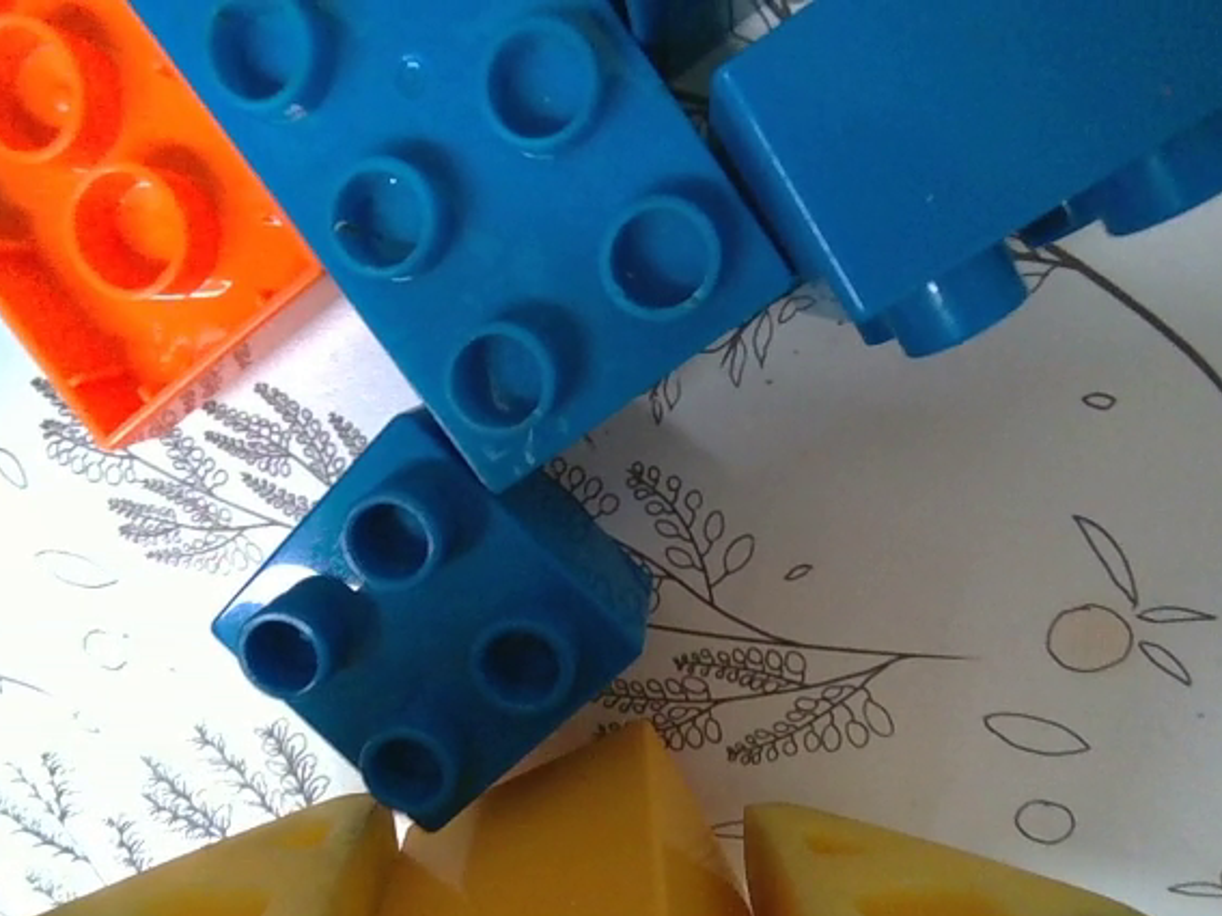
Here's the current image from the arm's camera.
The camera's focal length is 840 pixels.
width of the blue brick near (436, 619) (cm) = 3.0
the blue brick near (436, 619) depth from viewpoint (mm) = 77
